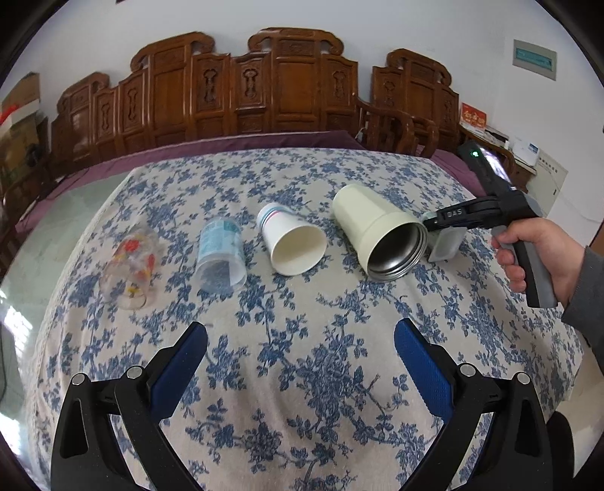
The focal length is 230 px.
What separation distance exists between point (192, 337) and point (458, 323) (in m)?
0.297

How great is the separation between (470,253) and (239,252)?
388 millimetres

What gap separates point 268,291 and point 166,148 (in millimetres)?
1158

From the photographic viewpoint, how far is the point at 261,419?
166 millimetres

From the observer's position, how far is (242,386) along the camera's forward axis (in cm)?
18.7

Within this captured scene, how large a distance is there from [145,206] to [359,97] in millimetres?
1306

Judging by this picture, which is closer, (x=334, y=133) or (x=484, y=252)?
(x=484, y=252)

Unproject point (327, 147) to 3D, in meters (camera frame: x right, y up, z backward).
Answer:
(0.112, 0.489, -0.951)

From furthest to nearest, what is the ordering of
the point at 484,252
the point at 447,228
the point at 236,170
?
the point at 236,170 > the point at 484,252 > the point at 447,228

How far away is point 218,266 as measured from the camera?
235 mm

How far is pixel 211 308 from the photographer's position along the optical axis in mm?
245

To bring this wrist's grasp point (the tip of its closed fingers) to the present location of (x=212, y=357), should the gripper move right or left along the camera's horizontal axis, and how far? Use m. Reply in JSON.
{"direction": "left", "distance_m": 0.089}

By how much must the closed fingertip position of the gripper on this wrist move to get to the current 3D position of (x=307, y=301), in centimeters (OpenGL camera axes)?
(0.6, -1.6, -13.0)

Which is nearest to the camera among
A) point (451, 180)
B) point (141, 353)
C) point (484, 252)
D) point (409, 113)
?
point (141, 353)

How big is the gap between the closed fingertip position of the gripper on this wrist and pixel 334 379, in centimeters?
11.0

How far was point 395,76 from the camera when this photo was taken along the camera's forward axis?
1002mm

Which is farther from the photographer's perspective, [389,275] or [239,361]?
[389,275]

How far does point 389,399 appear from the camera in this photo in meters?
0.181

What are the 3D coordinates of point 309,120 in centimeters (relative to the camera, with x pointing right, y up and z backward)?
(4.0, 74.0, -110.5)

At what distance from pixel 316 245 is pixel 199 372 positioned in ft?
0.638

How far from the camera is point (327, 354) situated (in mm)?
216

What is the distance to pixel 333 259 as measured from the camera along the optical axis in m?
0.310

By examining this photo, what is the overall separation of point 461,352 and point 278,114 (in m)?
1.259

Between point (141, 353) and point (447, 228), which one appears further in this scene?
point (447, 228)

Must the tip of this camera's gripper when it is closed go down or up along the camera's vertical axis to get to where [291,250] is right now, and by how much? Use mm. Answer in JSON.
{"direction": "up", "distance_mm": 42}

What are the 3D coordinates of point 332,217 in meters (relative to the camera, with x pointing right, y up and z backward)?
(0.050, 0.065, -0.379)

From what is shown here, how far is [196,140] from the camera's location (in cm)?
105.2
